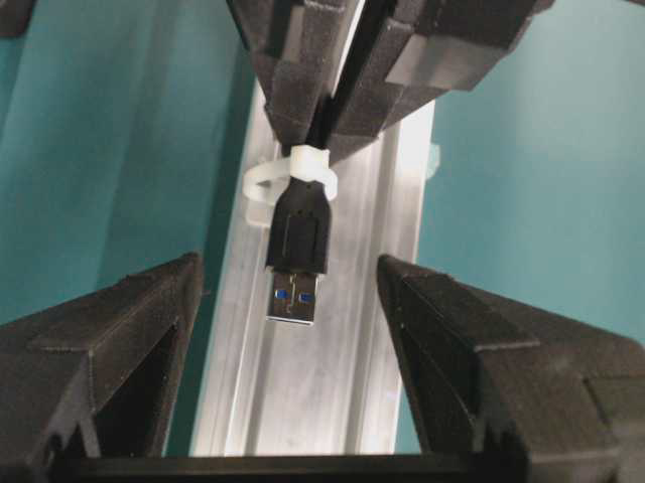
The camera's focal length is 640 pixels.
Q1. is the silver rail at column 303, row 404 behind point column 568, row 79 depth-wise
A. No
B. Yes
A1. A

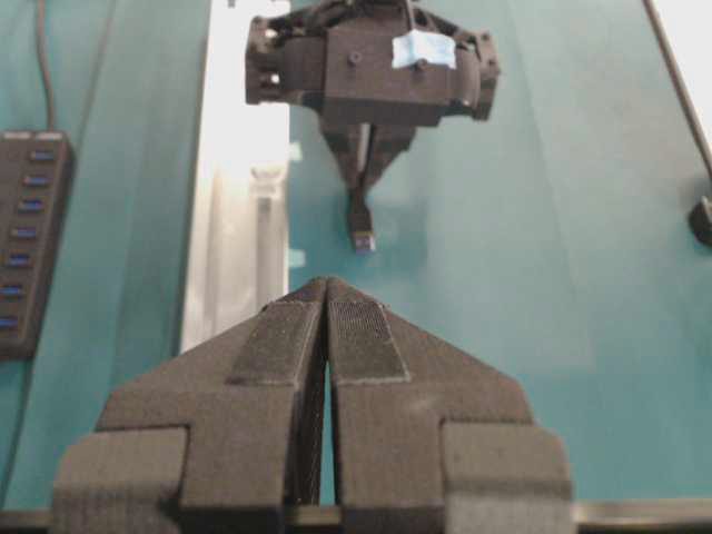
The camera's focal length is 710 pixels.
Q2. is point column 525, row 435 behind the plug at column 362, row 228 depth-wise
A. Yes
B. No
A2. B

